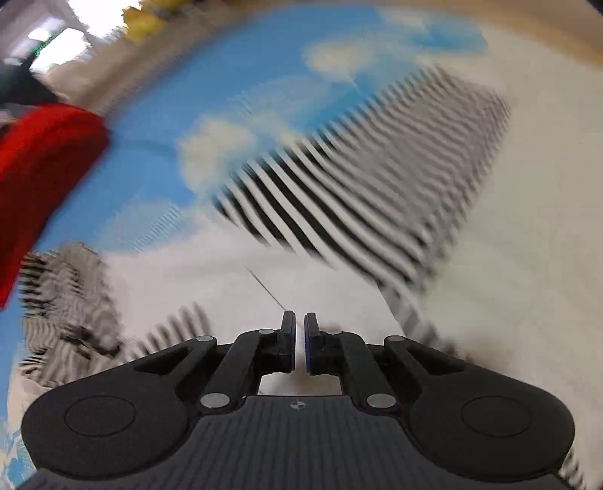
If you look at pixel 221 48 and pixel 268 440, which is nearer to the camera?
pixel 268 440

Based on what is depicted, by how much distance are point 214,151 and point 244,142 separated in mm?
46

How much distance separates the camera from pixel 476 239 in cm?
18.7

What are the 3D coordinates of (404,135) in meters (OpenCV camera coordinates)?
(0.109, -0.122, 0.263)

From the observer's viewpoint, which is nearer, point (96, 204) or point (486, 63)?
point (486, 63)

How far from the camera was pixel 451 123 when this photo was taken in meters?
0.254

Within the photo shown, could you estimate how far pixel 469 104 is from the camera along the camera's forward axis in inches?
10.32

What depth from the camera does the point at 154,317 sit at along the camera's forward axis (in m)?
0.245

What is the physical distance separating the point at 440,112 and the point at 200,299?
32.2 centimetres

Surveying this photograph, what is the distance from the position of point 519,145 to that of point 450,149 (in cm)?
8.5

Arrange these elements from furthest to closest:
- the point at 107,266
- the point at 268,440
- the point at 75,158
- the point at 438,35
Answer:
the point at 75,158 → the point at 438,35 → the point at 107,266 → the point at 268,440

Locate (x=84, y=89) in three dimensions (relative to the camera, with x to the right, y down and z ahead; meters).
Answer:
(-0.819, -0.623, 0.701)

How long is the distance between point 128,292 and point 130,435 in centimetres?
27.3

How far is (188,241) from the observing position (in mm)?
277

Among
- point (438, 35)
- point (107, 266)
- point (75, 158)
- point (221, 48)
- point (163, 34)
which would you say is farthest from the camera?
point (163, 34)

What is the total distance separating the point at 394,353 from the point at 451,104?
1.054ft

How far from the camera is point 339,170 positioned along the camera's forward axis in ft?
0.864

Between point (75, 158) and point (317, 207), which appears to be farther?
point (75, 158)

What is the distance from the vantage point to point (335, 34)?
0.473 metres

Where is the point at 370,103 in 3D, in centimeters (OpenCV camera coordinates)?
(8.8, -18.5, 30.8)

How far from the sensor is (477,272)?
0.574 ft

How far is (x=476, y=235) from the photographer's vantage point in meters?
0.188

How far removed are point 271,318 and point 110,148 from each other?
63.3 centimetres
